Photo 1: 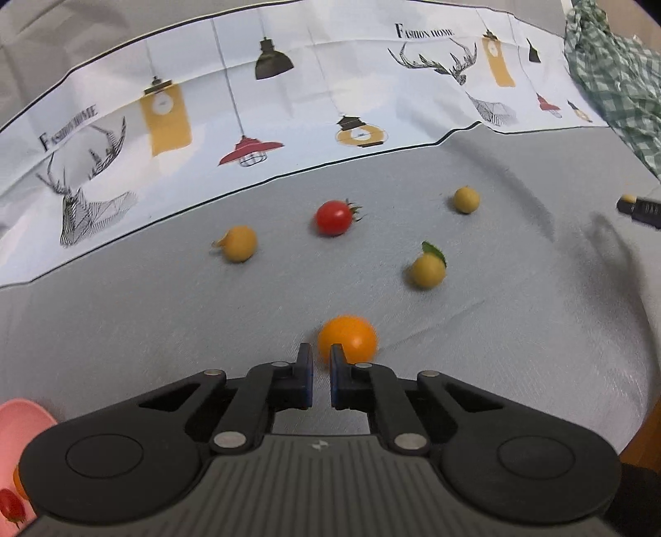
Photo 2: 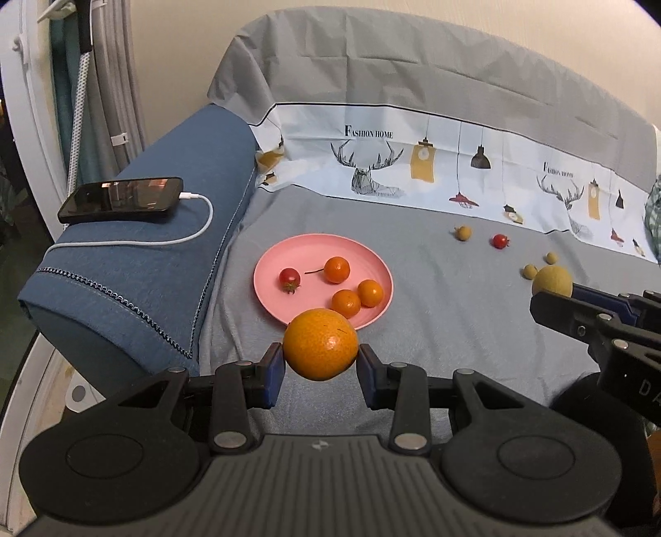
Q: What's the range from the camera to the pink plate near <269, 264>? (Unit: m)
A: 0.460 m, roughly.
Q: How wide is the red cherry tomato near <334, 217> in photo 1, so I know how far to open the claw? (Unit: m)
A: Somewhere near 0.034 m.
